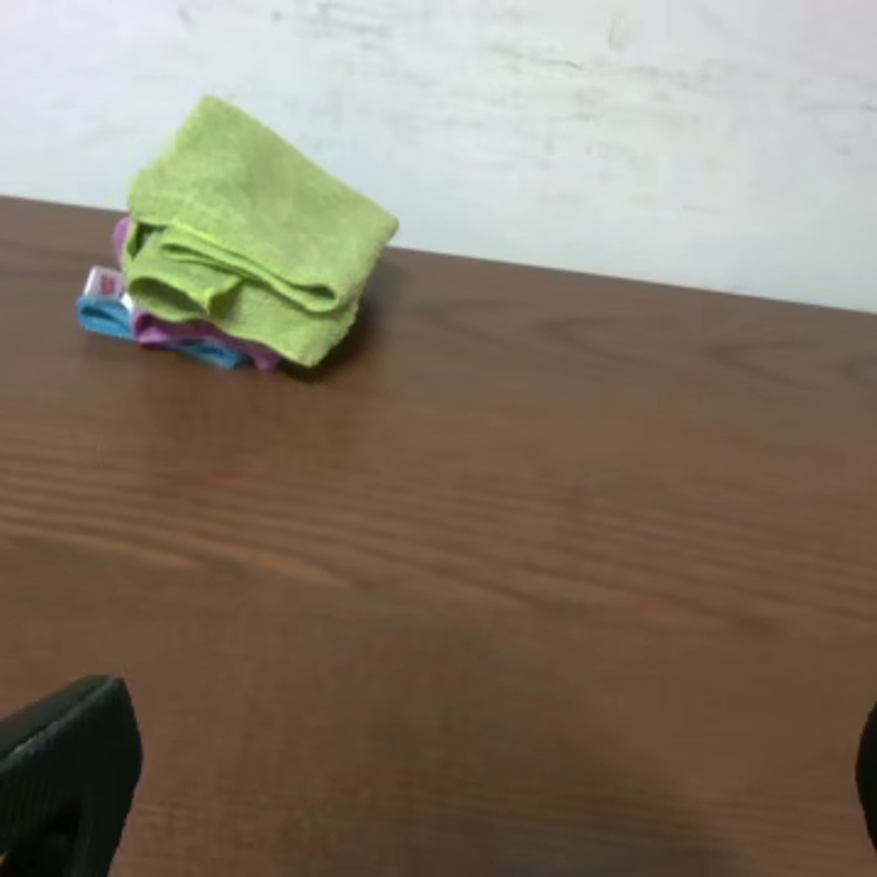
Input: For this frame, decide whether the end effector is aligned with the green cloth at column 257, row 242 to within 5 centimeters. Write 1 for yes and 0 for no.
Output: 0
